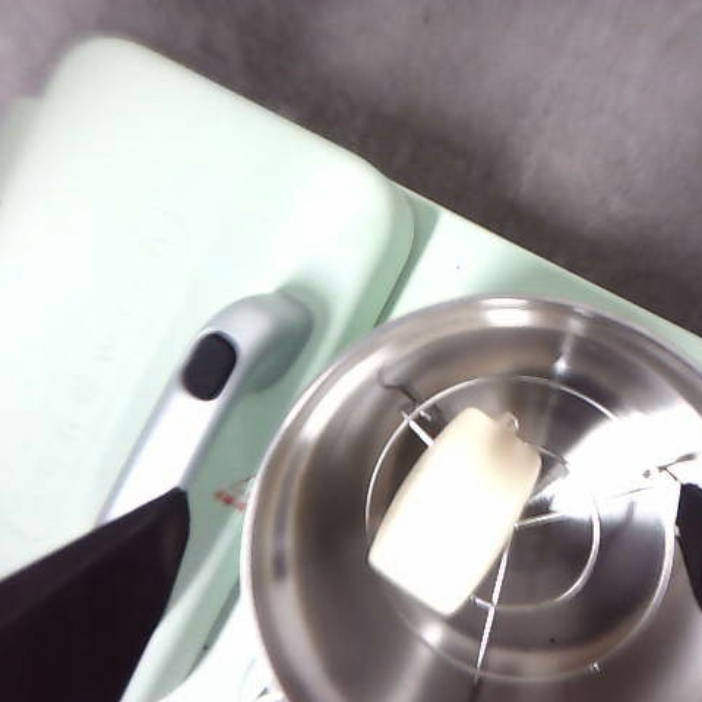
Relative to the end effector, the handle seen at 249,344 falls on the left.
Along where the gripper points, the separation between its tips and the handle seen at 249,344 is 9.7 cm.
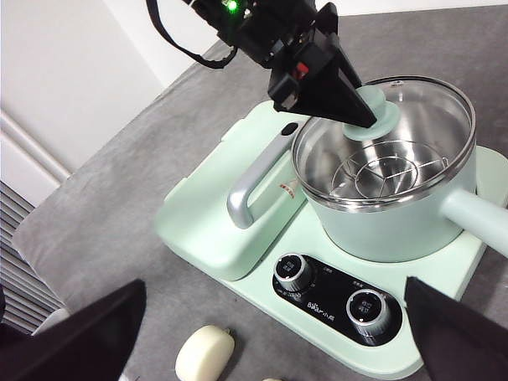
Relative to the end effector, the handle seen at 505,230 falls on the right.
Along where the gripper points, the separation between its tips and the handle seen at 505,230 is 12.9 cm.
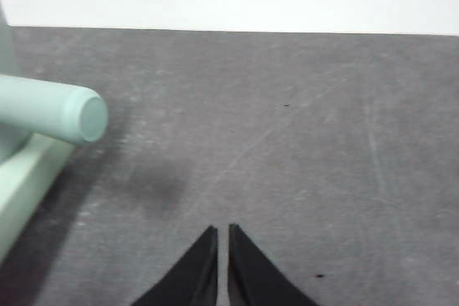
Relative to the end effector, the handle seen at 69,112 falls on the left.
Along where the gripper points, the separation between its tips and the handle is 8.2 cm.
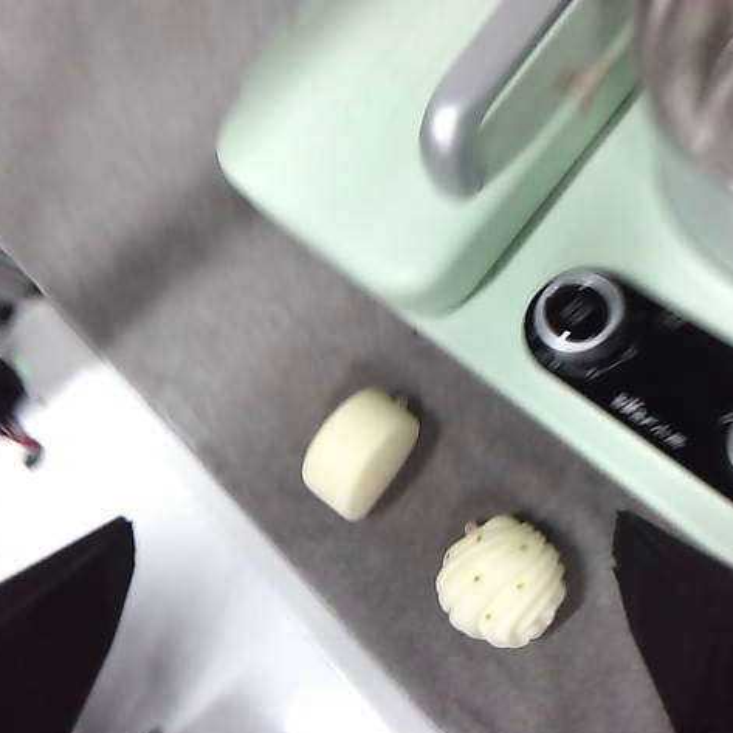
Relative to the end effector, the handle falls on the right.
Along where the gripper points, the separation between its tips and the handle is 18.8 cm.
